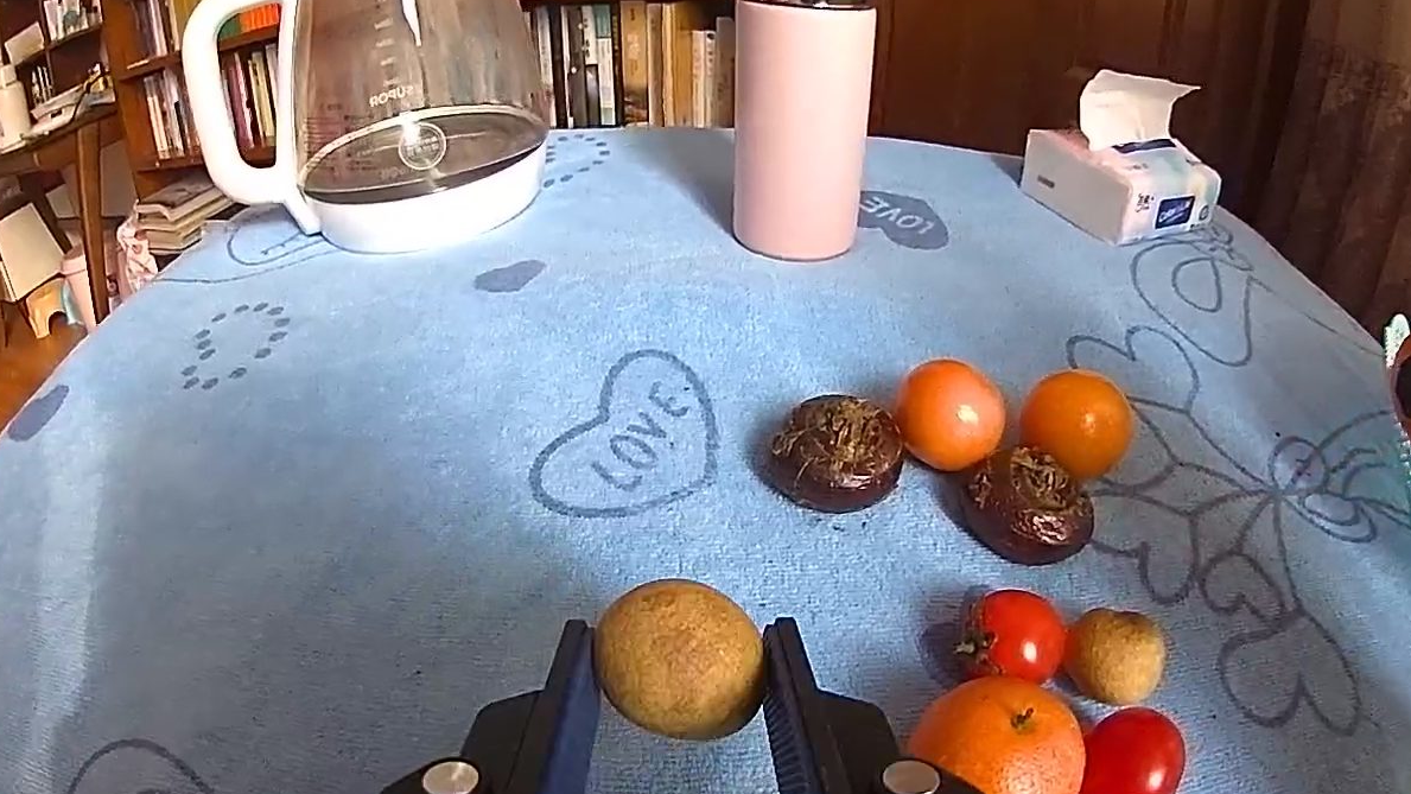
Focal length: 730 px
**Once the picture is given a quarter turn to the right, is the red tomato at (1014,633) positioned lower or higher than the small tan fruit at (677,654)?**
lower

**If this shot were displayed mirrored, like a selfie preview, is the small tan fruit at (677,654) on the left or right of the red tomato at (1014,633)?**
right

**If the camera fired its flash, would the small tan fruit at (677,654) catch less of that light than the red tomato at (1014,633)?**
no

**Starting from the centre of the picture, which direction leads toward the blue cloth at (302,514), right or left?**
left

